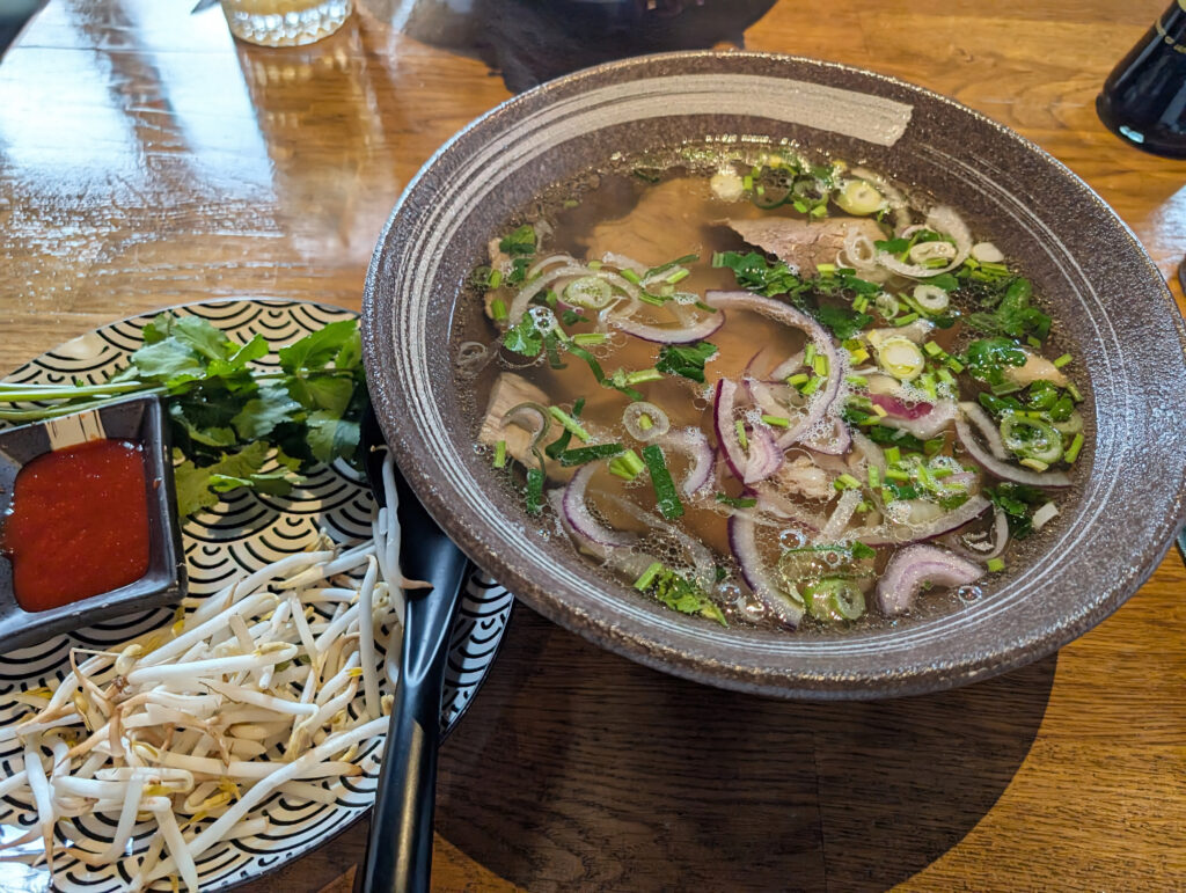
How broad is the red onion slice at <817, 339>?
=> 4.2 centimeters
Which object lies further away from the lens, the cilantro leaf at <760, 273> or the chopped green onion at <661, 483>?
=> the cilantro leaf
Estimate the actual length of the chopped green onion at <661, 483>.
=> 2.1 centimeters
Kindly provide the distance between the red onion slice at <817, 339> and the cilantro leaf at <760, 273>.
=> 3.0 centimeters
